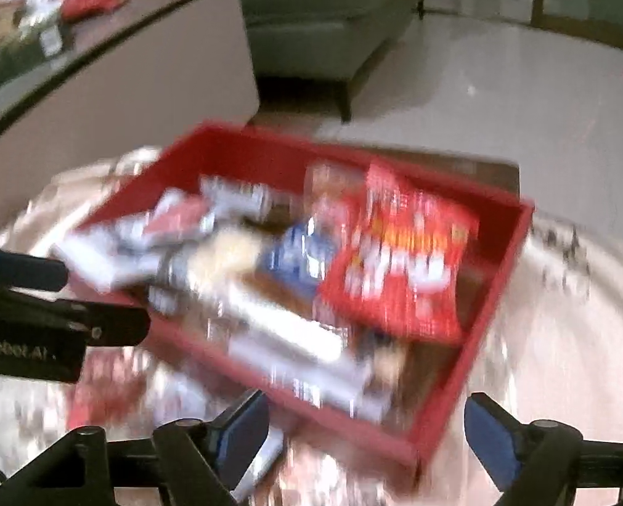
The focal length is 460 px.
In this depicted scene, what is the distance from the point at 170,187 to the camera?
0.367 metres

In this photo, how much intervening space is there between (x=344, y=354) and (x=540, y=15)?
1713 mm

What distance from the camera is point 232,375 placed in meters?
0.207

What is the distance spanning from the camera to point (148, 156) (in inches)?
18.22

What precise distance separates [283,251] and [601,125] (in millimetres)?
1024

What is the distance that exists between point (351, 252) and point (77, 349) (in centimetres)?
14.0

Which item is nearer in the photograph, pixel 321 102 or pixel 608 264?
pixel 608 264

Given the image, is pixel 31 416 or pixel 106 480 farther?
pixel 31 416

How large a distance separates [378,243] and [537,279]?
142mm

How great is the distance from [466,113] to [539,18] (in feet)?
2.783

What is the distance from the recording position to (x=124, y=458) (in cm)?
8.2

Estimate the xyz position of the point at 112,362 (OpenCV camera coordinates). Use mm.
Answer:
(-143, 73, 298)

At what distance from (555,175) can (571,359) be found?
0.665 metres

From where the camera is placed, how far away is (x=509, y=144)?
88.3 centimetres

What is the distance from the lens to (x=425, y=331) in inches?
8.34

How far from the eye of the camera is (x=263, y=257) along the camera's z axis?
0.787ft

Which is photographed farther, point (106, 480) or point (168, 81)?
point (168, 81)

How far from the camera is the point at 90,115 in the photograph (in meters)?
0.496

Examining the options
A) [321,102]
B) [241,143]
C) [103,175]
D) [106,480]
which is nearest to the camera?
[106,480]

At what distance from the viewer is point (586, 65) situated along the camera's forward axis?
1172 millimetres

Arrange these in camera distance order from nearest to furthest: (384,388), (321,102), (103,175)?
(384,388) < (103,175) < (321,102)

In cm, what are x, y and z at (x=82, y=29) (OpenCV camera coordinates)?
(-33.5, -32.2, 54.4)

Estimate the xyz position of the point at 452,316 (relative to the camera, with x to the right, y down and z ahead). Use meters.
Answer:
(0.069, 0.031, 0.216)
